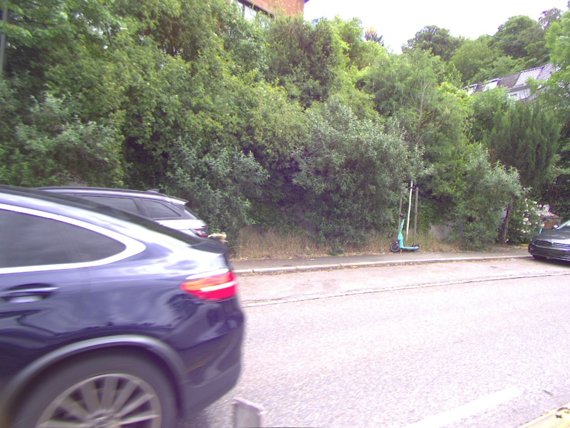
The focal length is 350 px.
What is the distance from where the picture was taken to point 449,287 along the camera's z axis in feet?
22.2

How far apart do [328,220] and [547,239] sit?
21.3 ft

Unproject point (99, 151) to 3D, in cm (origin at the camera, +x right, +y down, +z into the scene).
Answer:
(-347, -113, 659)

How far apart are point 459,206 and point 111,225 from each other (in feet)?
40.8

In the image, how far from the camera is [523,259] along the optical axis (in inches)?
427

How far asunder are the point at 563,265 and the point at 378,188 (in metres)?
5.65

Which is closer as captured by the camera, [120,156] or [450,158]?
[120,156]

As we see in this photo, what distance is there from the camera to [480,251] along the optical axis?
1143 centimetres

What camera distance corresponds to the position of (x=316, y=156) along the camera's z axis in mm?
9021

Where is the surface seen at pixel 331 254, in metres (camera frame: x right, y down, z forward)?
(1.29, 1.08, 9.71)

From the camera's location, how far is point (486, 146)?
13.8m

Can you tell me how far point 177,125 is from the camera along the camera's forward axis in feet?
27.0

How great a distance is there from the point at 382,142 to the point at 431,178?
459 cm

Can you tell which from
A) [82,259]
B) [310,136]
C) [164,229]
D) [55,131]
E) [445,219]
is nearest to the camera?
[164,229]

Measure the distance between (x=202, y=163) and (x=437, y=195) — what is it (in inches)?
387

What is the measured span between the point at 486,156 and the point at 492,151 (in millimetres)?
254

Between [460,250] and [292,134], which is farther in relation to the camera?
[460,250]

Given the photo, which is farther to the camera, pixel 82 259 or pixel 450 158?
pixel 450 158

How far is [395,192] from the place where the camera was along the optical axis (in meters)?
12.8

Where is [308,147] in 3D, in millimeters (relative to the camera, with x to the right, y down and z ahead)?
(682, -1868, 10248)

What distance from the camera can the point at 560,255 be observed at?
10401mm

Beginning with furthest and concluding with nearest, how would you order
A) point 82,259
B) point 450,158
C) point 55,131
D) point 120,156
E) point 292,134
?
point 450,158 > point 292,134 > point 120,156 > point 55,131 > point 82,259

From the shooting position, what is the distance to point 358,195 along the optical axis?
34.1 feet
